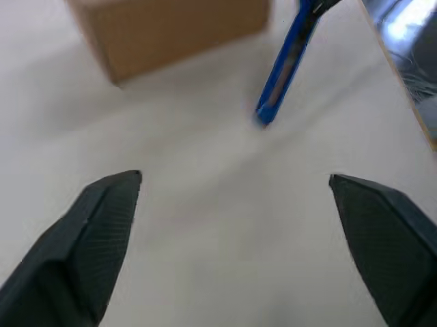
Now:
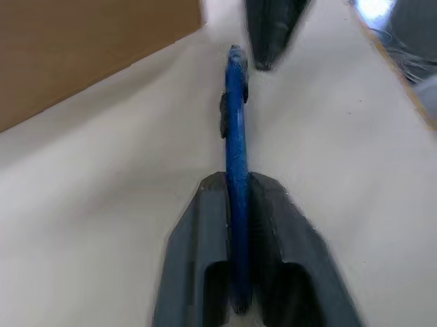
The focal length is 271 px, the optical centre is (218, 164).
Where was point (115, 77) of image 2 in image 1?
[209, 54]
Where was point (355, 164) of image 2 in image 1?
[374, 130]
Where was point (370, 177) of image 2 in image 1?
[383, 138]
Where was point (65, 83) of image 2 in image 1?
[178, 52]
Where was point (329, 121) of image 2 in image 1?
[360, 103]
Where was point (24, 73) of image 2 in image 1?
[158, 41]
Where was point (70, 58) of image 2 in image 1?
[187, 35]
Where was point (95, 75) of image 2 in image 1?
[197, 50]
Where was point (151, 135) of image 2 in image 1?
[237, 96]
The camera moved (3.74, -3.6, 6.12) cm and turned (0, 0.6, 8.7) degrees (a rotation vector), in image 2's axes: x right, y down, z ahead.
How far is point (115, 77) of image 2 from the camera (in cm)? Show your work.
In image 1: (209, 54)
Lens distortion: small
With the camera's turn undone = (209, 54) rotated by (0, -0.6, -8.7) degrees = (190, 57)
Disparity in x = 190 - 115 = 75 px
Pixels from centre = 190 - 218 = -28 px
Depth = (focal length * move right - pixels from centre * move ahead) / disparity = (271 * 3.74 - (-28) * 6.12) / 75 = (1013.54 - (-171.36)) / 75 = 1184.9 / 75 = 15.8 cm
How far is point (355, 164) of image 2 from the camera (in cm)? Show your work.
In image 1: (374, 130)
Lens distortion: small
With the camera's turn undone = (374, 130) rotated by (0, -0.6, -8.7) degrees = (363, 107)
Disparity in y = 107 - 164 = -57 px
Pixels from centre = 107 - 164 = -57 px
Depth = (focal length * move down - pixels from centre * move ahead) / disparity = (271 * (-3.6) - (-57) * 6.12) / (-57) = (-975.6 - (-348.84)) / (-57) = -626.76 / (-57) = 11.0 cm
